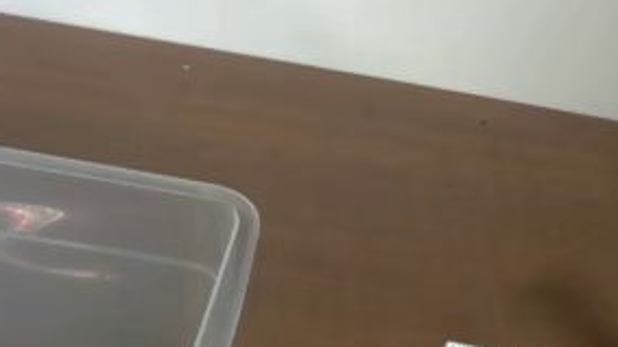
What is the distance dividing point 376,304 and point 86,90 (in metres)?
0.27

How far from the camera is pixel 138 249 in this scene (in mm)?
270

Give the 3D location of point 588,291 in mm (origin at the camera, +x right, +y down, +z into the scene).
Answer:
(165, 69, 396)

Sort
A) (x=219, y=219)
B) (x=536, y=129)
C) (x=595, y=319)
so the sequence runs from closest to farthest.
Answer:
(x=219, y=219) → (x=595, y=319) → (x=536, y=129)

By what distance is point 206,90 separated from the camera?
55.0cm

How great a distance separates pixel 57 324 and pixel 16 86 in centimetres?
26.5

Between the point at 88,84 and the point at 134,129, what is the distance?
2.74 inches

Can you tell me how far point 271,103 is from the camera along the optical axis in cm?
54.8

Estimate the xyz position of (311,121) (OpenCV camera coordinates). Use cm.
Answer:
(0.4, -3.7, 53.3)

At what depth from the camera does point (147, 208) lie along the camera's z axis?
26.0 centimetres

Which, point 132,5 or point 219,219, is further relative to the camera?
point 132,5

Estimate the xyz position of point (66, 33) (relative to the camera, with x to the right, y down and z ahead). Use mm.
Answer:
(-185, -107, 601)

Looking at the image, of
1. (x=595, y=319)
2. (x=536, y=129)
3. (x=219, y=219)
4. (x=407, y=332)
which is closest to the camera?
(x=219, y=219)

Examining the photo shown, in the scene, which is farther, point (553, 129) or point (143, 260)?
point (553, 129)

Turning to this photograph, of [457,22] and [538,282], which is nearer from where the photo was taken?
[538,282]

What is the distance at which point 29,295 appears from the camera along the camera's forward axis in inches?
11.52

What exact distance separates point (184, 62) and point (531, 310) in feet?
1.13

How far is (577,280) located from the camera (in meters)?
0.40

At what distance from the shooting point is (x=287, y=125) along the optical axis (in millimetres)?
521

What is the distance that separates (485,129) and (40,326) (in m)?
0.37

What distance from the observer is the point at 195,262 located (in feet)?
0.88

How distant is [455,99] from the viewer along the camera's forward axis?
60.5 centimetres

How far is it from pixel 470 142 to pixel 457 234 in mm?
128
